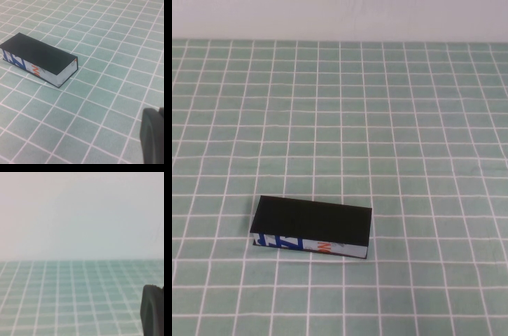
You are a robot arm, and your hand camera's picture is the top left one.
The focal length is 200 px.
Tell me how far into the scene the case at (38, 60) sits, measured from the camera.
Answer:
42.0 cm.
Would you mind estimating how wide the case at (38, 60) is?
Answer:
7.5 cm.
